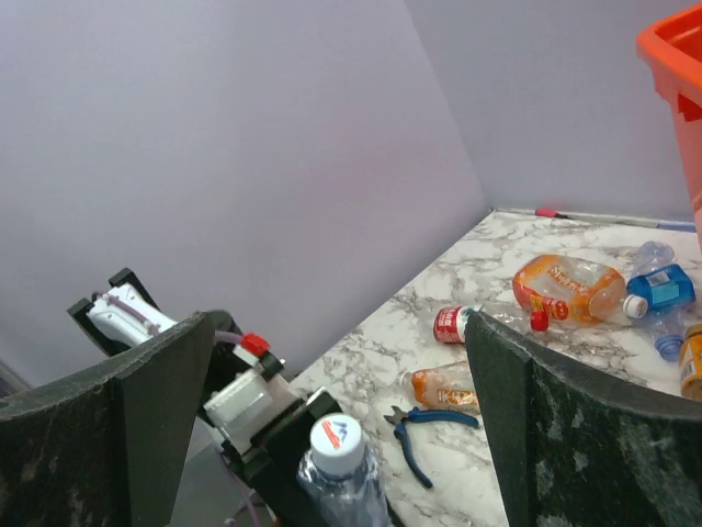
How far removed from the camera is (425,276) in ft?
3.309

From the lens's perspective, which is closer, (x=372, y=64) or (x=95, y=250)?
(x=95, y=250)

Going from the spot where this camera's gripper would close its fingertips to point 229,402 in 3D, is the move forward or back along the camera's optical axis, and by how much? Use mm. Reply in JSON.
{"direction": "forward", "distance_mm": 122}

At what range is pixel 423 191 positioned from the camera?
1052 mm

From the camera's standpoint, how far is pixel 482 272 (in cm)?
91.3

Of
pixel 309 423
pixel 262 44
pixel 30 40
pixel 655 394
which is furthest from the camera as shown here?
pixel 262 44

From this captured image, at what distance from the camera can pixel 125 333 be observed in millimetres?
476

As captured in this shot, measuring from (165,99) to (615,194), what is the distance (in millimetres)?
861

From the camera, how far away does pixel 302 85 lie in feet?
2.828

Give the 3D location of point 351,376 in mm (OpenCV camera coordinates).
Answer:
(-6, 213, 838)

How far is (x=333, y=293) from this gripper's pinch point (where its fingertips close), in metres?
0.836

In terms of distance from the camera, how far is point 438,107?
102.8 cm

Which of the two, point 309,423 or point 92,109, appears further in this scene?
point 92,109

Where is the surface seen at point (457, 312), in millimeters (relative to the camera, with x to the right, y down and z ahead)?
(181, 80, 753)

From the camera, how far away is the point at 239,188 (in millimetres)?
840

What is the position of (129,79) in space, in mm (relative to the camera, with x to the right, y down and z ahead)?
(-380, -316, 719)

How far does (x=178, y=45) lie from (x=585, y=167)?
2.618ft

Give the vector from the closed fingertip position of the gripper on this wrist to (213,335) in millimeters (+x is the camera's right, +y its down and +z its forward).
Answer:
(-45, 5, 5)

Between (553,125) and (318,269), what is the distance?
0.565 metres

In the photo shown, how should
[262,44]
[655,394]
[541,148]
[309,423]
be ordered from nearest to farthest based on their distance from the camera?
[655,394]
[309,423]
[262,44]
[541,148]

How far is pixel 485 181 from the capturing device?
3.645 feet

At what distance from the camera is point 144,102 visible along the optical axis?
73.5 centimetres

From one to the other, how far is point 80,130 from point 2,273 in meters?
0.264

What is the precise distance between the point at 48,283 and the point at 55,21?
41.6 cm

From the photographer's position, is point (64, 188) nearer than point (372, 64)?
Yes

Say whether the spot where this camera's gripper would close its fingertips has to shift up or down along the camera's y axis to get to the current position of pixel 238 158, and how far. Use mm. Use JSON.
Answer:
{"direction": "up", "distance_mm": 228}

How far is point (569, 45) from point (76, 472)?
878mm
